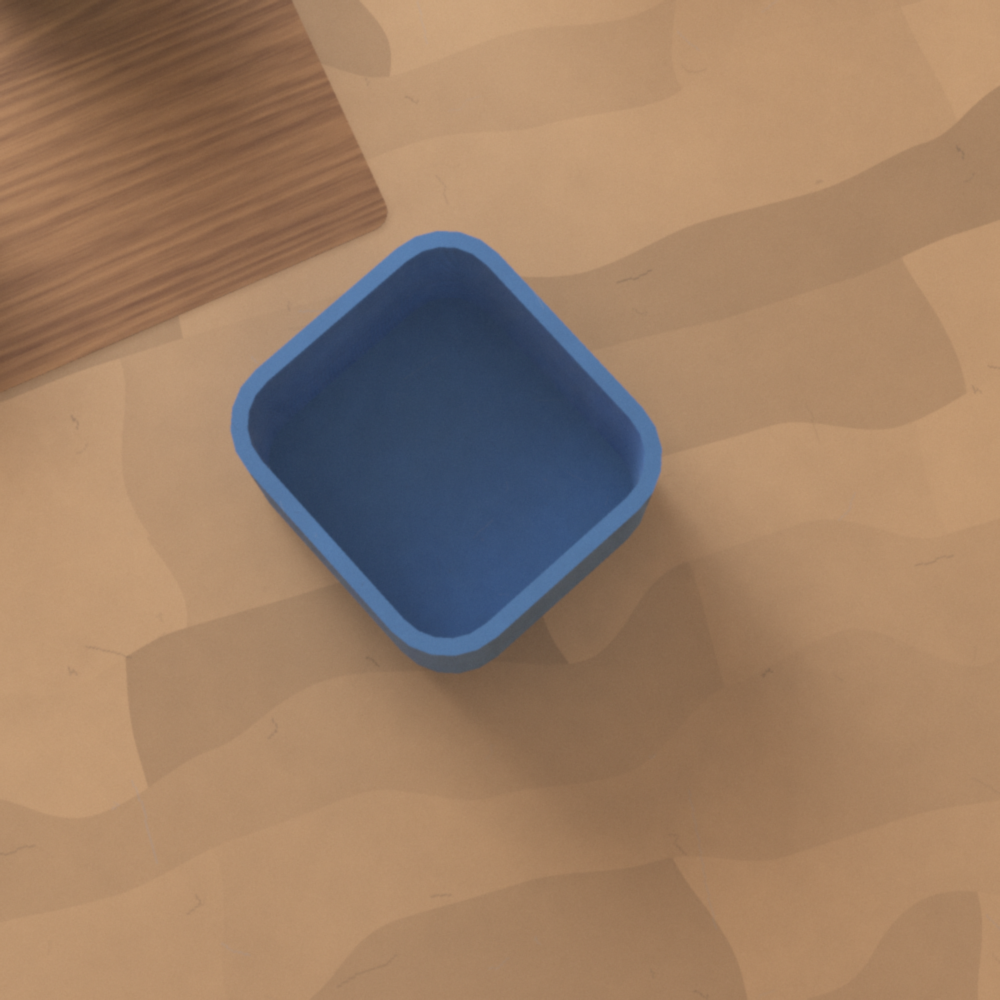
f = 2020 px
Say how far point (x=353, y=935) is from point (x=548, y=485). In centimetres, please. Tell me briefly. Straight line: 19.3 centimeters.
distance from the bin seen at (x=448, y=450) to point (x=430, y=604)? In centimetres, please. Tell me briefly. roughly 6.3 centimeters
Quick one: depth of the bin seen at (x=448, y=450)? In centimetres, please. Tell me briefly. Roughly 81.8 centimeters.
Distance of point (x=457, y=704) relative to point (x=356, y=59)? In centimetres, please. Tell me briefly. Looks like 27.4 centimeters.
